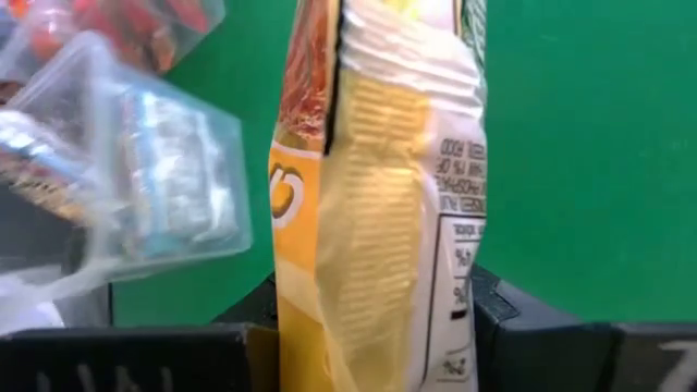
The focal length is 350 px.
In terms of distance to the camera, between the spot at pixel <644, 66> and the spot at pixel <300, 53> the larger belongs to the spot at pixel <644, 66>.
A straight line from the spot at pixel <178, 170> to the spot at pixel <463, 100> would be 0.291 metres long.
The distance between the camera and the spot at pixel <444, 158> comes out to 0.060 metres.
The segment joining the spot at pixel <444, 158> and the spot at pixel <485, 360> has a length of 0.038 metres.
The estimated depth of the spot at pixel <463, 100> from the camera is 0.062 metres.
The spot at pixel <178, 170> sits 0.302 metres from the camera.
